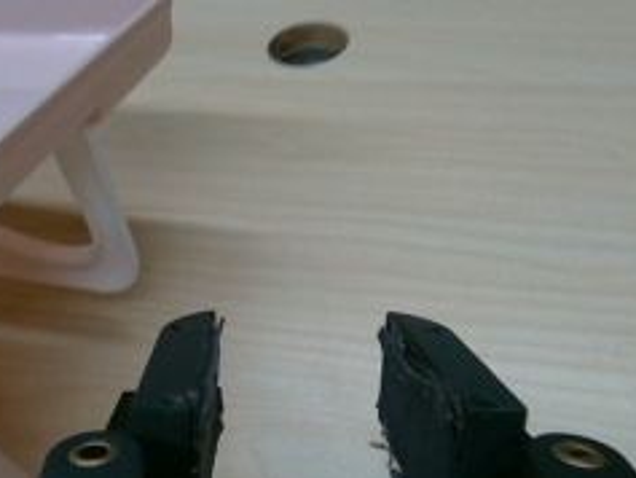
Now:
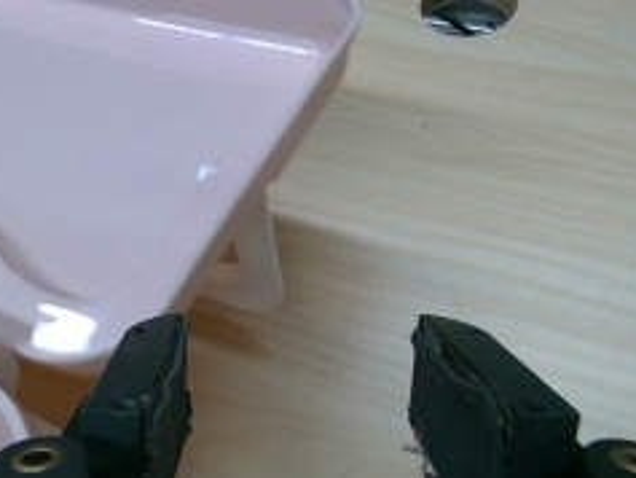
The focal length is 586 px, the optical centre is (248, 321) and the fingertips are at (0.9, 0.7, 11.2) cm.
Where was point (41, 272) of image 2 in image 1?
out of view
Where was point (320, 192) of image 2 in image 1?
[182, 195]
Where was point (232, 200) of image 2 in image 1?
[33, 105]
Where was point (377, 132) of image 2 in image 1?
[232, 144]
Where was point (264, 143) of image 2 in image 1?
[68, 70]
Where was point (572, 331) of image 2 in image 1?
[424, 276]
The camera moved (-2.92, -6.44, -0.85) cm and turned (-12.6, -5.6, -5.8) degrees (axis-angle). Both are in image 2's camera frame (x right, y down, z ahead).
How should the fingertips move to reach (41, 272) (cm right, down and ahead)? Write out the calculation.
Match in image 1: out of view, so can't triangulate
Estimated depth ≈ 17.8 cm
Right of the camera = (x - centre x) * depth / focal length = (41 - 248) * 17.8 / 586 = -6.3 cm
Down from the camera = (y - centre y) * depth / focal length = (272 - 321) * 17.8 / 586 = -1.5 cm
From the fingertips = (right, down, depth) - fingertips = (-6.3, -1.5, 17.8) - (0.9, 0.7, 11.2) = (-7.2, -2.2, 6.6) cm
If I closed now, would that point be between the fingertips? no
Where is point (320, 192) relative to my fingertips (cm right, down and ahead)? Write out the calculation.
Match in image 1: (182, 195)
Lens distortion: small
Without the rotation = (182, 195) rotated by (12.6, 5.6, 5.8) degrees = (258, 49)
Parallax in y = 49 - 192 = -143 px
Pixels from centre = 49 - 321 = -272 px
Depth = (focal length * move down - pixels from centre * move ahead) / parallax = (586 * (-6.44) - (-272) * (-0.85)) / (-143) = (-3773.84 - 231.2) / (-143) = -4005.04 / (-143) = 28.0 cm
Right of the camera = (x - centre x) * depth / focal length = (320 - 248) * 28.0 / 586 = 3.4 cm
Down from the camera = (y - centre y) * depth / focal length = (192 - 321) * 28.0 / 586 = -6.2 cm
From the fingertips = (right, down, depth) - fingertips = (3.4, -6.2, 28.0) - (0.9, 0.7, 11.2) = (2.5, -6.9, 16.8) cm
If I closed now, would that point be between the fingertips? no
